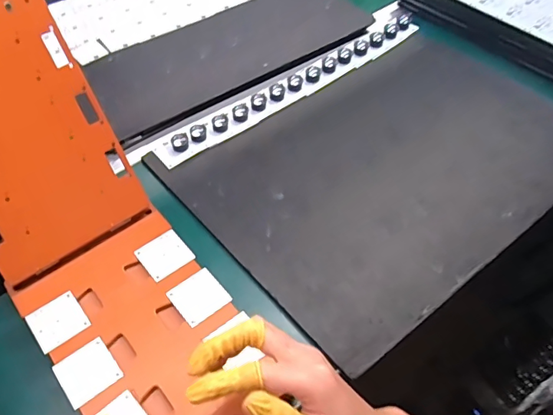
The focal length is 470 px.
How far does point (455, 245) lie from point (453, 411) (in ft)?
1.886

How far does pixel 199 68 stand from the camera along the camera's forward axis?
28.11 inches

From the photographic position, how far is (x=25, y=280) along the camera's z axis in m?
0.423

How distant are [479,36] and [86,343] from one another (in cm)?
69.3

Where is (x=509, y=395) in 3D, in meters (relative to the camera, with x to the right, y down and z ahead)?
(0.443, 0.365, 0.960)

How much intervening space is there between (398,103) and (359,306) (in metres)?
0.301

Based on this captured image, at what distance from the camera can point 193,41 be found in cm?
72.8

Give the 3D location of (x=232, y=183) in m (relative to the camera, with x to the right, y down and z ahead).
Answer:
(-0.056, -0.030, 0.572)

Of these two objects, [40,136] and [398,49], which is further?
[398,49]

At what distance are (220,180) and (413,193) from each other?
0.226m

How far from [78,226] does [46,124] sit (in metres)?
0.103

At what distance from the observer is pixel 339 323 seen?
464 mm

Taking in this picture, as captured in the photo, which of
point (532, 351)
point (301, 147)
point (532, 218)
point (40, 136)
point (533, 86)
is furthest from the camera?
point (532, 351)

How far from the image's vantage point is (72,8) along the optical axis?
2.486 feet

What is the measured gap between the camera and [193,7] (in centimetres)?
78.3

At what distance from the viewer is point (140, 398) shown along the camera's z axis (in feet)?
1.230

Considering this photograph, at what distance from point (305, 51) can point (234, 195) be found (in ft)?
0.985

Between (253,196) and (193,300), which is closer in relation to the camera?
(193,300)

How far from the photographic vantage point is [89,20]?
2.439ft

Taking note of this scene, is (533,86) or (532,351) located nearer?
(533,86)

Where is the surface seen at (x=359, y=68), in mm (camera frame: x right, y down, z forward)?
(118, -206, 727)

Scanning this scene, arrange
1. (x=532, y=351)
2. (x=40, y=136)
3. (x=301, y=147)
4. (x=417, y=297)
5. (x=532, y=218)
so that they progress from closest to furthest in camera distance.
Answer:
(x=40, y=136) → (x=417, y=297) → (x=532, y=218) → (x=301, y=147) → (x=532, y=351)

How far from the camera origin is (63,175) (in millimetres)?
436
